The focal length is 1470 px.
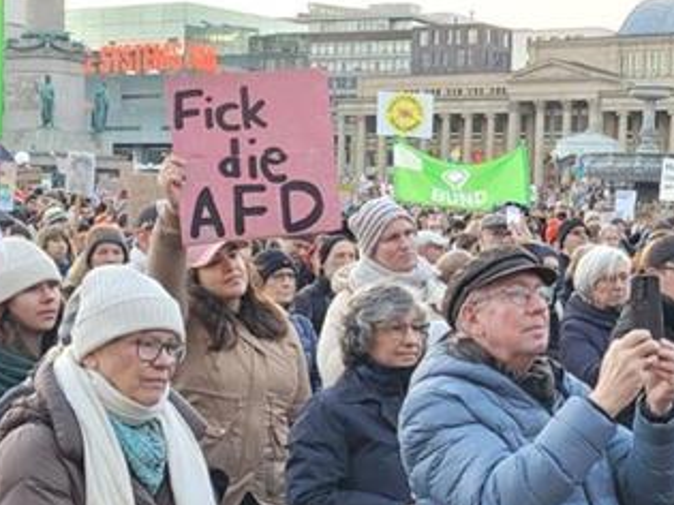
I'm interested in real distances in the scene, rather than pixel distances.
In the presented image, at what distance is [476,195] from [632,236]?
8.60 ft

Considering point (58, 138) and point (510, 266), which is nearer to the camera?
point (510, 266)

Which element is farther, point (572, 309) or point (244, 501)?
point (572, 309)

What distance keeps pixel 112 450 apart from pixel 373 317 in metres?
1.39

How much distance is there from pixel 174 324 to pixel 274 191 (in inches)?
69.9

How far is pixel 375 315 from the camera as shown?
4453 mm

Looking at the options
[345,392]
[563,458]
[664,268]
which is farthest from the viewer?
[664,268]

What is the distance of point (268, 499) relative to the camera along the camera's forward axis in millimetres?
5105

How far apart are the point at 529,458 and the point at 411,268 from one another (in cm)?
332

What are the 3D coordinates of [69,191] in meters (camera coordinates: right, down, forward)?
(-4.64, -1.07, 25.28)

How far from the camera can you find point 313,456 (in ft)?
14.4

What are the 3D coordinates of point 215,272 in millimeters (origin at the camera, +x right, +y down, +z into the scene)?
(-437, 72, 5246)

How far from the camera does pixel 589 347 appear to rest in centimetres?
639

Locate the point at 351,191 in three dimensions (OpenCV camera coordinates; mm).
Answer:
(356, -1501, 36564)

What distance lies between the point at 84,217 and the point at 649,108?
43574 mm

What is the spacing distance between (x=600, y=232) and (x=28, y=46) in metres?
33.8

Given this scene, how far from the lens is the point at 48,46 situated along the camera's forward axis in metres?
46.5

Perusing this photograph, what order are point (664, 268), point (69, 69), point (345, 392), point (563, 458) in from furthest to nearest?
point (69, 69) → point (664, 268) → point (345, 392) → point (563, 458)

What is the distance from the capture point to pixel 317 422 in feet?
14.6

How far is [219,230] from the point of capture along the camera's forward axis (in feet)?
16.2

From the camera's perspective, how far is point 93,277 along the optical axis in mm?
3483

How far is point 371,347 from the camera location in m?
4.46

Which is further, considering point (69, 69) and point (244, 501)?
point (69, 69)
